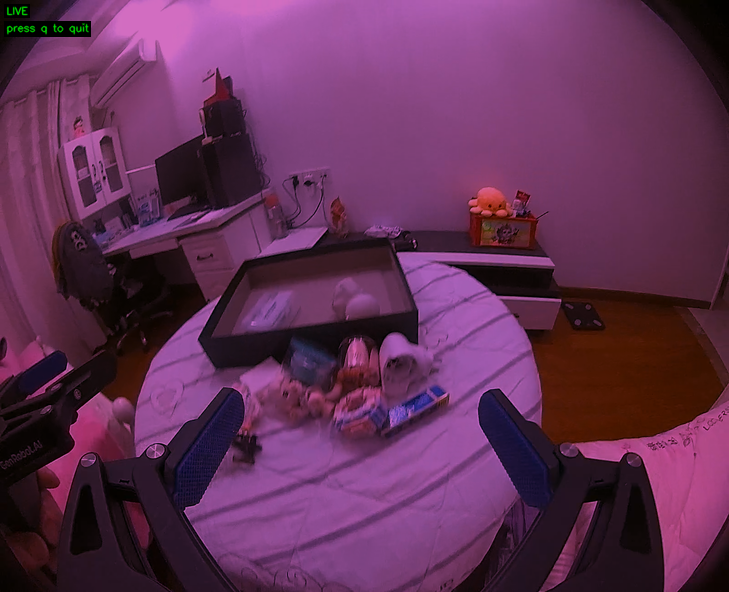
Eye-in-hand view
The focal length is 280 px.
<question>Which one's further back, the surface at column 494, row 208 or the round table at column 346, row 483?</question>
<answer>surface at column 494, row 208</answer>
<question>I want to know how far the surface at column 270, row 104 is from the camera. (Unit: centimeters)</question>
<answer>115.1</answer>
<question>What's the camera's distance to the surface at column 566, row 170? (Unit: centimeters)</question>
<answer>102.6</answer>
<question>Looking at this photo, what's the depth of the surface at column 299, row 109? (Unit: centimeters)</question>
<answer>115.4</answer>
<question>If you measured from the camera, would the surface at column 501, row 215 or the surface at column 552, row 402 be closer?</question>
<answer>surface at column 552, row 402</answer>
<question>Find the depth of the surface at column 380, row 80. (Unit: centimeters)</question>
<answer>100.2</answer>
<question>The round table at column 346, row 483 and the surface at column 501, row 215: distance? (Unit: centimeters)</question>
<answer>122.6</answer>
